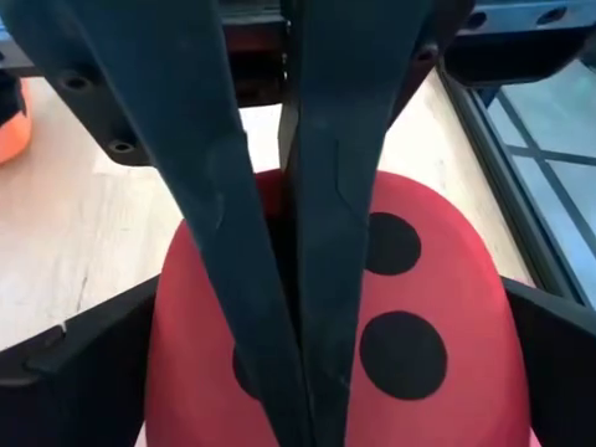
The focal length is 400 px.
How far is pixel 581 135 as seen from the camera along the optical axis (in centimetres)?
214.8

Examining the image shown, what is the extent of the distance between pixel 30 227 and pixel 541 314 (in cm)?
27.6

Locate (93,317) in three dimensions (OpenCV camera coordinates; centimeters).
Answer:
(-4.0, 1.8, 7.8)

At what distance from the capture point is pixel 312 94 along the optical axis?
56mm

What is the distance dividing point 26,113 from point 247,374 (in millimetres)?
301

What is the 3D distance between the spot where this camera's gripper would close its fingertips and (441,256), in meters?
0.04

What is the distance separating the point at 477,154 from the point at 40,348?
40.7 cm

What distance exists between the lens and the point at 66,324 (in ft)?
0.25

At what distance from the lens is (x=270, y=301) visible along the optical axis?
64 millimetres

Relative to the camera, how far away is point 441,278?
8.1 cm

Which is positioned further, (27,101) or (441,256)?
(27,101)

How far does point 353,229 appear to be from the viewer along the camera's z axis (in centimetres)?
6.3

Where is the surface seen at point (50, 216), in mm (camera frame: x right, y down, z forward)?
(-161, -4, 259)

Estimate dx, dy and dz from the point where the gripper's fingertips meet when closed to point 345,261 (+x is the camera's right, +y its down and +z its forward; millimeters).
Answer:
(-2, -12, -45)

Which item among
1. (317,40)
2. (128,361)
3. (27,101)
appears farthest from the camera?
(27,101)

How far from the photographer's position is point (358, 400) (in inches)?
2.83

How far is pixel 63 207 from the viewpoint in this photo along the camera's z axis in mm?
265

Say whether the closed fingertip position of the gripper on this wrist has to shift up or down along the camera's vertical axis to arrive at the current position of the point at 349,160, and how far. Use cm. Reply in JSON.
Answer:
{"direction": "up", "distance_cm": 2.7}

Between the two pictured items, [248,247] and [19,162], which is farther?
[19,162]

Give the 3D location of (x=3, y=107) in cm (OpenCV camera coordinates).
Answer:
(-6.8, -2.7, 9.2)

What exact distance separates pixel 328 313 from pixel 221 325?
24 mm

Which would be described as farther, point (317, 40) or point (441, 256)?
point (441, 256)

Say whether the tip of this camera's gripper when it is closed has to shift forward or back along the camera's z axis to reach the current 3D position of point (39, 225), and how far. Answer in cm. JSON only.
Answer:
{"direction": "forward", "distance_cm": 14.4}

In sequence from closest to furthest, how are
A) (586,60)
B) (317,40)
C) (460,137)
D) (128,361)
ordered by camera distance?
(317,40)
(128,361)
(460,137)
(586,60)

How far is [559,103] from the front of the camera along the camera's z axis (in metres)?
2.33
